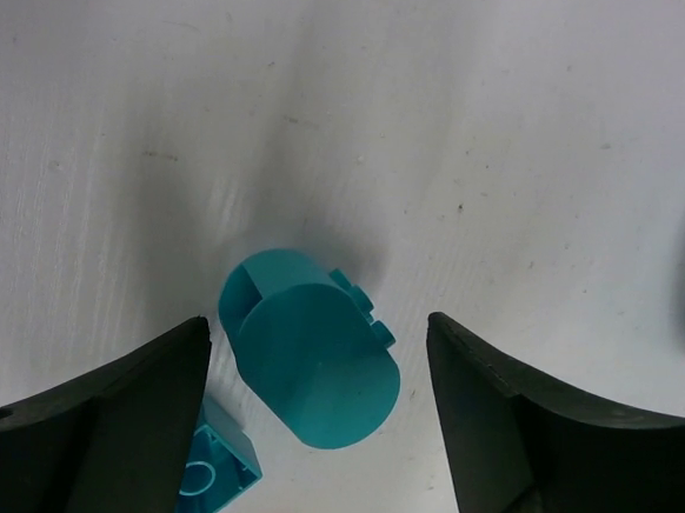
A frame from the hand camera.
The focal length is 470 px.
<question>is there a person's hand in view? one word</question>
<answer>No</answer>
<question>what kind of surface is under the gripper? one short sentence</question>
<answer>It's a pale, scuffed flat surface with small dark specks.</answer>
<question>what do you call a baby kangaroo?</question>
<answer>a joey</answer>
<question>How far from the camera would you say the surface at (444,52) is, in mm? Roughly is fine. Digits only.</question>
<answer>153</answer>
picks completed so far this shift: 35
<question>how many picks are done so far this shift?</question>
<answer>35 picks</answer>
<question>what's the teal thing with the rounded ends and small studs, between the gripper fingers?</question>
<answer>a rounded toy building brick</answer>
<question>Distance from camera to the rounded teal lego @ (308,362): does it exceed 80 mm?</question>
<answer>Yes</answer>
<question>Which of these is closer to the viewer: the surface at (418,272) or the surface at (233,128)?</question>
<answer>surface at (233,128)</answer>
